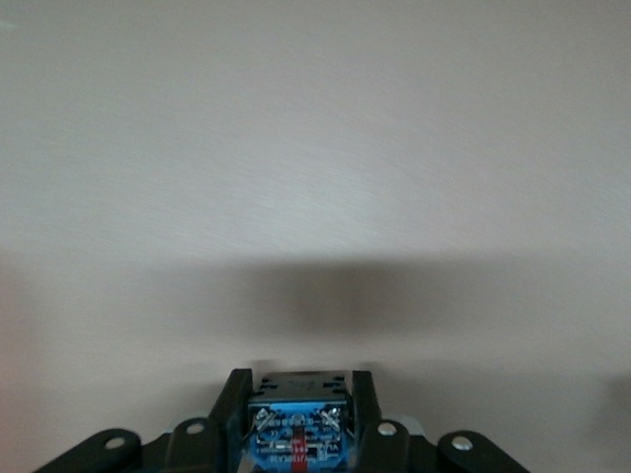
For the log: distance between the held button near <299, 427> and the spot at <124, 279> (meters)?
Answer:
0.095
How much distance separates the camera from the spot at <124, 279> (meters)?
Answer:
0.177
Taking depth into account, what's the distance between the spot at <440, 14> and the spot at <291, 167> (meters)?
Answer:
0.090
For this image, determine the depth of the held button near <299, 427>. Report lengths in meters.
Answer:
0.137
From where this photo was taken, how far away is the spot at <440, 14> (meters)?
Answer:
0.175
